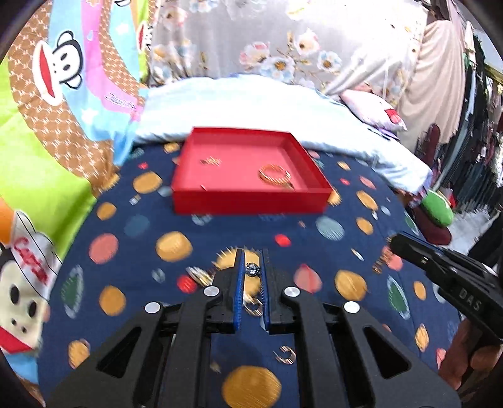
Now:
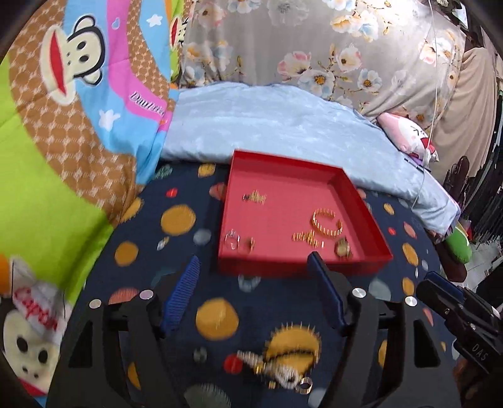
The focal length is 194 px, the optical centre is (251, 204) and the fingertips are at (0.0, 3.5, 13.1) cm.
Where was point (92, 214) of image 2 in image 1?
[79, 182]
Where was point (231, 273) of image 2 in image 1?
[187, 212]
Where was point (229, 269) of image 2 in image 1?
[185, 209]
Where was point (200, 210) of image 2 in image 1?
[165, 173]
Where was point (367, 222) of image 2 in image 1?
[310, 167]
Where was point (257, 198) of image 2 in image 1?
[213, 161]
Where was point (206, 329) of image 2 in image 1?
[164, 254]
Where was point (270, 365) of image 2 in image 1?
[215, 278]
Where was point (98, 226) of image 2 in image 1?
[84, 193]
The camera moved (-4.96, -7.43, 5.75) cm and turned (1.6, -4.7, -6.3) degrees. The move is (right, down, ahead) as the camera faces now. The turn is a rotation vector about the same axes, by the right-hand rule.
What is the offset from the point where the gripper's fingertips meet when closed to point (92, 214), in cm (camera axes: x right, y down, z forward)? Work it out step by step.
In image 1: (79, 182)
Lens distortion: too large to triangulate
Depth by eye: about 20.2 cm
Right of the camera: about -22.2 cm
Down from the camera: about 1.4 cm
From the fingertips = (right, down, depth) - fingertips = (-22.2, 1.4, 20.2) - (0.0, 3.5, 13.1) = (-22.2, -2.1, 7.1) cm
Between the fingers? no
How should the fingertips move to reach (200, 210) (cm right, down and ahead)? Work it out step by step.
In image 1: (165, 173)
Lens distortion: too large to triangulate
Depth by eye: about 30.1 cm
Right of the camera: about -8.2 cm
Down from the camera: about 0.9 cm
From the fingertips = (right, down, depth) - fingertips = (-8.2, 0.9, 30.1) - (0.0, 3.5, 13.1) = (-8.2, -2.6, 17.0) cm
Between the fingers? no
